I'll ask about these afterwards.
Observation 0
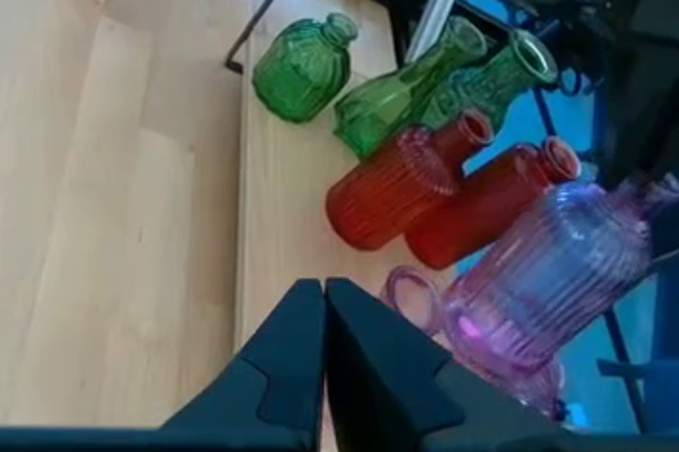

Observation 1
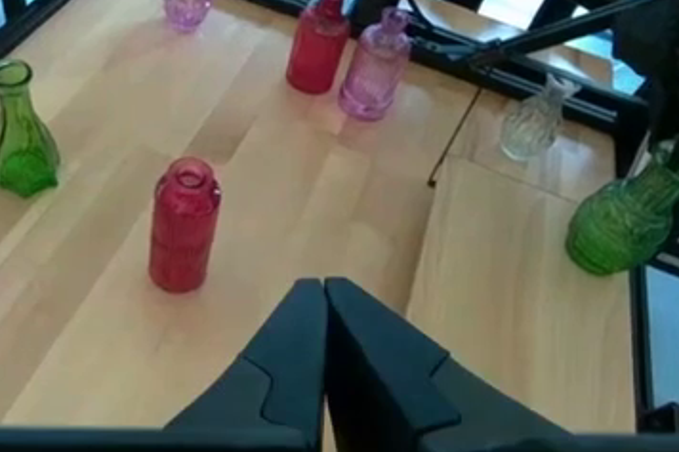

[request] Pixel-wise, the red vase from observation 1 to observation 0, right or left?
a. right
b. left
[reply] a
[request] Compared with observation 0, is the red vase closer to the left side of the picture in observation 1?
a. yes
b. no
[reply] a
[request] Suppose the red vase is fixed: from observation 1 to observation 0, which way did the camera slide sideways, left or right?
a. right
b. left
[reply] b
